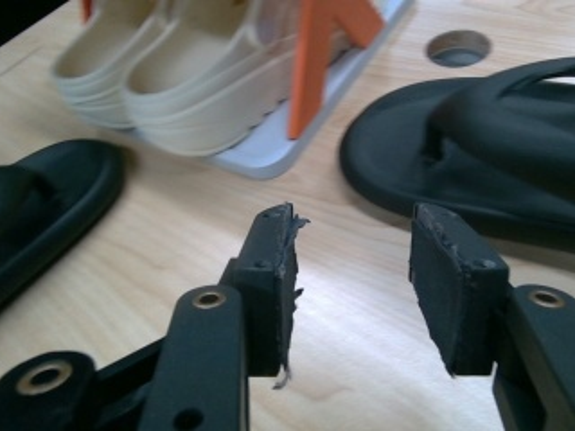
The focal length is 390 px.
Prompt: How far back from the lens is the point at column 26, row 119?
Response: 409 millimeters.

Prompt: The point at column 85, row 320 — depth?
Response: 245 millimeters.

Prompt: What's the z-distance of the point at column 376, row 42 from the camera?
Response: 313 millimeters.

